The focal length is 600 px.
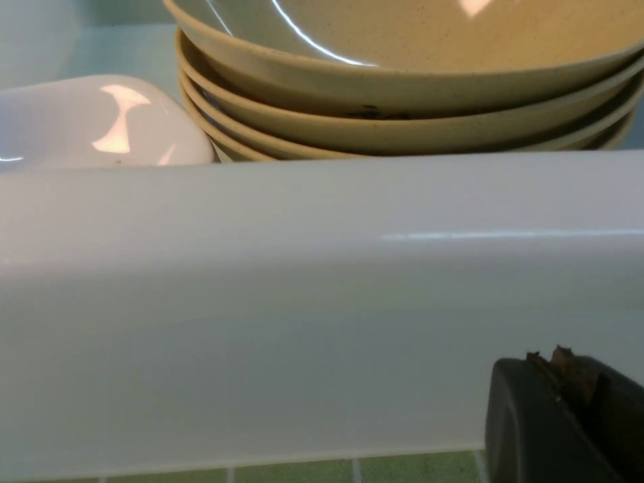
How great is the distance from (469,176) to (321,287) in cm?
4.6

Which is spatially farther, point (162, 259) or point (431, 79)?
point (431, 79)

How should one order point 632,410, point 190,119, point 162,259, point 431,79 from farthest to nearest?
point 190,119, point 431,79, point 162,259, point 632,410

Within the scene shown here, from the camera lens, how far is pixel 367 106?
0.747ft

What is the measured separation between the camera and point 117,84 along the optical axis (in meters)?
0.30

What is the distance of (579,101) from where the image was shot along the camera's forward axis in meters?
0.23

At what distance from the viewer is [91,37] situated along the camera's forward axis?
542 mm

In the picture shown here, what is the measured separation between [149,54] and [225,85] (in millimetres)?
305

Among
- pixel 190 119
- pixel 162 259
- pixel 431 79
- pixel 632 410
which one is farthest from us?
pixel 190 119

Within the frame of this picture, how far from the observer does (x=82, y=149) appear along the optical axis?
30.2cm

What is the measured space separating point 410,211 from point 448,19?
0.25 m

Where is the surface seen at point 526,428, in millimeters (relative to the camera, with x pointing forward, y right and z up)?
(90, 30, -28)

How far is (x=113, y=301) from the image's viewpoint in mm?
138

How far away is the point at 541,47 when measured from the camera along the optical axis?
31.3 cm

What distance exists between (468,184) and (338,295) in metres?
0.04

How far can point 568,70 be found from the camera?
22.0cm

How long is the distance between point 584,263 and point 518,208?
20 mm

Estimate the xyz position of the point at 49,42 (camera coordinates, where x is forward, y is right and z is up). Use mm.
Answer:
(477, -213, 156)

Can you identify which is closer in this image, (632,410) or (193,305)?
(632,410)

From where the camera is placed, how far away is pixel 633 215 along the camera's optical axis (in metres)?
0.14

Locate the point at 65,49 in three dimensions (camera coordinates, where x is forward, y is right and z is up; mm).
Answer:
(504, -212, 159)

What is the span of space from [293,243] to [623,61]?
16.8 cm

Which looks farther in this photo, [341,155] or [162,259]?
[341,155]
